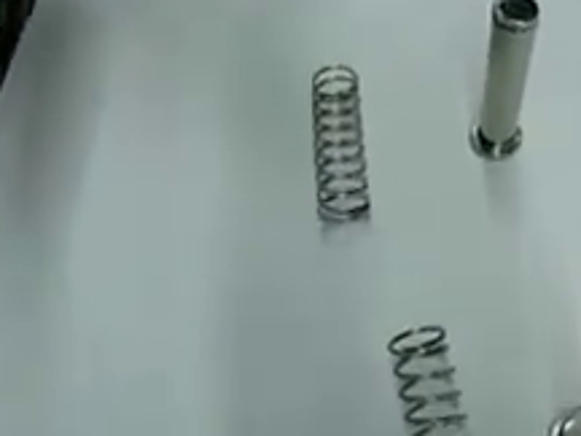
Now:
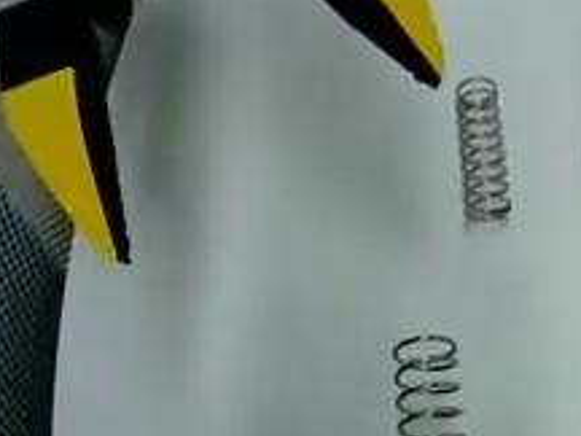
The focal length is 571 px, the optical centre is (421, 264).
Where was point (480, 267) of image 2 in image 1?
[336, 272]
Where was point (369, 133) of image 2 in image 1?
[227, 135]
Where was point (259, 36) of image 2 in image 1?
[130, 47]
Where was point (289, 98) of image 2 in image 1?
[151, 107]
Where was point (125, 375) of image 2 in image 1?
out of view
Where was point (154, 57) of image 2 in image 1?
[34, 80]
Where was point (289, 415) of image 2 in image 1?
out of view
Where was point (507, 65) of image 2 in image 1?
[377, 50]
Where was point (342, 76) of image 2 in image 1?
[205, 79]
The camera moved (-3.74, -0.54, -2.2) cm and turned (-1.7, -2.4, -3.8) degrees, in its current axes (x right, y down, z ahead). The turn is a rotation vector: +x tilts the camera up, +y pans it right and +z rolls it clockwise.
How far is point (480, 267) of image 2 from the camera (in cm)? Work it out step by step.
Same point in image 1: (336, 272)
Lens distortion: small
With the camera's turn undone = (336, 272) rotated by (1.7, 2.4, 3.8) degrees = (361, 250)
Parallax in x = 361 - 480 = -119 px
Pixels from centre = 361 - 421 = -60 px
Depth = (focal length * move right - pixels from centre * move ahead) / parallax = (571 * (-3.74) - (-60) * (-2.2)) / (-119) = (-2135.54 - 132) / (-119) = -2267.54 / (-119) = 19.1 cm
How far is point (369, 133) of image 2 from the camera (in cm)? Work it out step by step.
Same point in image 1: (227, 135)
Lens distortion: too large to triangulate
Depth by eye ~ 21.1 cm
